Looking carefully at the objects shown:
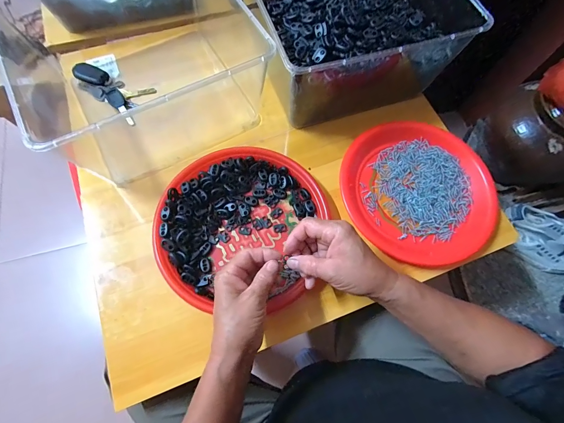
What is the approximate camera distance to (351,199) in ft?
1.403

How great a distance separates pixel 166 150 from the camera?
1.503ft

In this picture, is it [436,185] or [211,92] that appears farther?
[211,92]

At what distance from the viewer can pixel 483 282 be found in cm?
85.1

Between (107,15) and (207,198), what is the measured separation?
42.0 cm

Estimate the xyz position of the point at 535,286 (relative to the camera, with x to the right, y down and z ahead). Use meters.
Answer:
(0.734, 0.217, 0.840)

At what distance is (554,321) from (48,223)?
164.6 centimetres

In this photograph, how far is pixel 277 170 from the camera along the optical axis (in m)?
0.440

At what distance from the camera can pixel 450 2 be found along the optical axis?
452 mm

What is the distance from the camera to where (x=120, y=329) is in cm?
36.4

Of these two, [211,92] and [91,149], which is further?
[211,92]

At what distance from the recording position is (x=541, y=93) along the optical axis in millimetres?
724

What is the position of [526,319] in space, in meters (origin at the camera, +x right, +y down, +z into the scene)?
(0.693, 0.307, 0.820)

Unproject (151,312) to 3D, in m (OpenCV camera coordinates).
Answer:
(-0.169, 0.132, 0.377)

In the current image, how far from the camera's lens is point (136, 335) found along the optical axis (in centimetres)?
36.4

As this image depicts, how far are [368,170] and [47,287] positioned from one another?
1.141m

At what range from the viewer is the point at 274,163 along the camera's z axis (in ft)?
1.445

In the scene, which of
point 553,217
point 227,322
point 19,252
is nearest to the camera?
point 227,322

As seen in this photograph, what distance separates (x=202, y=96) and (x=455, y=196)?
0.445 metres

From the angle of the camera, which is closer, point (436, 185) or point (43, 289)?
point (436, 185)

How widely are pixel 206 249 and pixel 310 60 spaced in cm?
29.3

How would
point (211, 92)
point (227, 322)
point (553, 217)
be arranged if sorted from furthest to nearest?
point (553, 217)
point (211, 92)
point (227, 322)

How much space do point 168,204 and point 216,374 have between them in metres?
0.226
